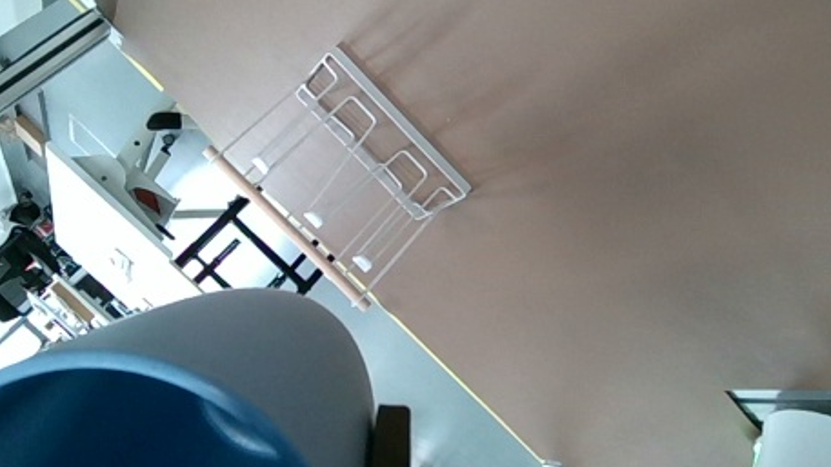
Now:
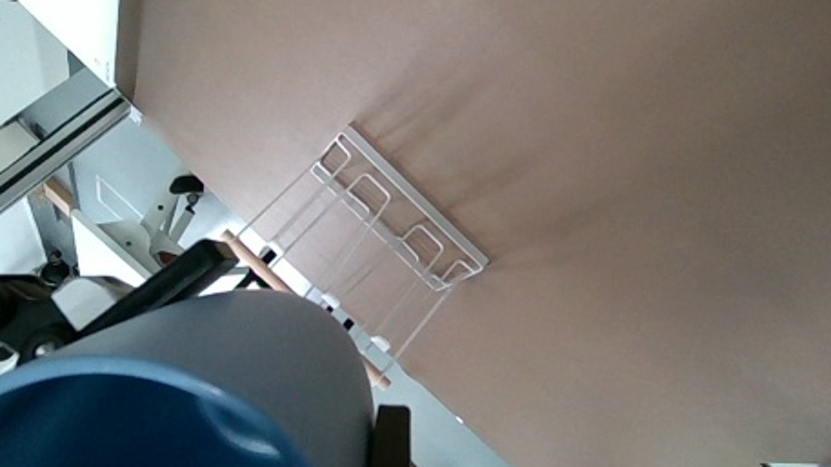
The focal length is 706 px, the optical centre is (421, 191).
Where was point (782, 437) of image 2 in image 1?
[748, 365]
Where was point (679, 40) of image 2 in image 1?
out of view
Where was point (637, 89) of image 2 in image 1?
[631, 6]
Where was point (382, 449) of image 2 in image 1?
on the gripper
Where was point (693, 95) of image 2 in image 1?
[687, 11]
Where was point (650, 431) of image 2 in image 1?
[620, 361]
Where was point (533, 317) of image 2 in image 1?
[512, 246]
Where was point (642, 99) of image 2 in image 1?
[636, 15]
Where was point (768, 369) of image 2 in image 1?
[739, 296]
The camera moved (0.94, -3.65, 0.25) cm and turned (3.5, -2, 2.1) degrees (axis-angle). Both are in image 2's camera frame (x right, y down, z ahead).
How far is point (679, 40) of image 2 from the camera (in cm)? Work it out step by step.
In image 1: out of view, so can't triangulate
Depth ≈ 47.2 cm
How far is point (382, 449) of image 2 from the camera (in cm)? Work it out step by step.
In image 1: it moves with the camera, so can't triangulate
Depth ≈ 13.6 cm
